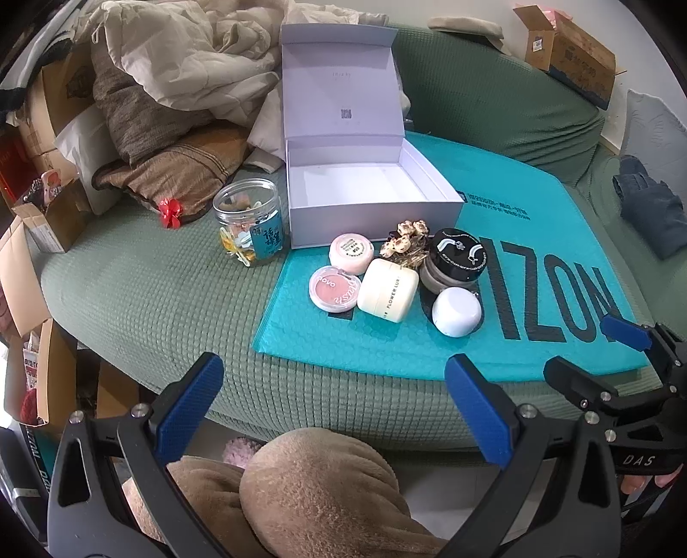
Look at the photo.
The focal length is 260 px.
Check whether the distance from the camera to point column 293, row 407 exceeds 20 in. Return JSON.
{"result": false}
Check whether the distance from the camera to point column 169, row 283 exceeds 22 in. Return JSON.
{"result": false}
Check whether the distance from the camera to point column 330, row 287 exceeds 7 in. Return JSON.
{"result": true}
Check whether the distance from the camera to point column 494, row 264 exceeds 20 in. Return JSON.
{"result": false}
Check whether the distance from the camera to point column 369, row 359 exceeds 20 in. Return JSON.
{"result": false}
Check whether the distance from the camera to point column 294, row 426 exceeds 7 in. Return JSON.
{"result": true}
